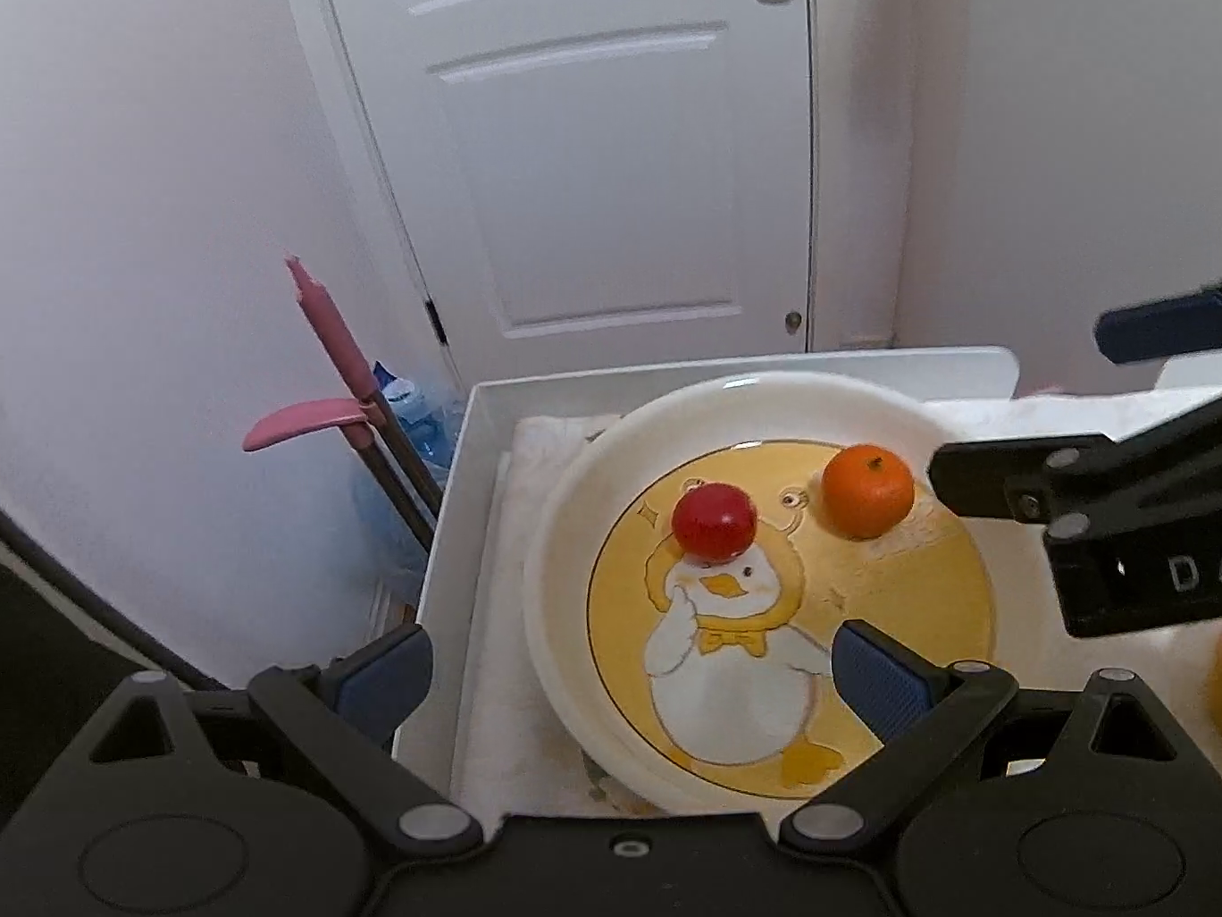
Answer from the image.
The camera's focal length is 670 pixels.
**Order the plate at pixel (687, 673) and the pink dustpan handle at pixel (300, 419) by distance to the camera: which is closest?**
plate

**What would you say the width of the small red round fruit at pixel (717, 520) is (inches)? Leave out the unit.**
1.3

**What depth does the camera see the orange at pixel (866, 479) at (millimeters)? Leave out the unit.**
248

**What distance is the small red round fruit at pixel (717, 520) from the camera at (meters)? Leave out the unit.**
0.250

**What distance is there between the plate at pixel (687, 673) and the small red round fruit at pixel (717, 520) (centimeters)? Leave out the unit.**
5.8

